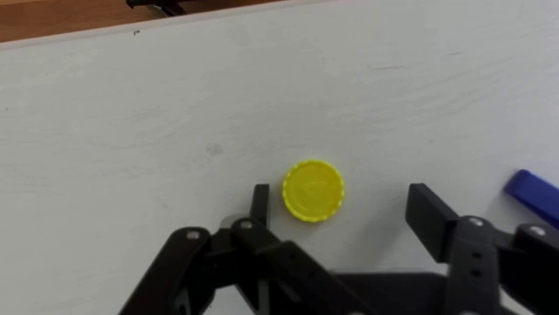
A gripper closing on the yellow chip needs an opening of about 3.2 centimeters.
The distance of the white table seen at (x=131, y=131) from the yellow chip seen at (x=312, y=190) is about 9.7 centimeters.
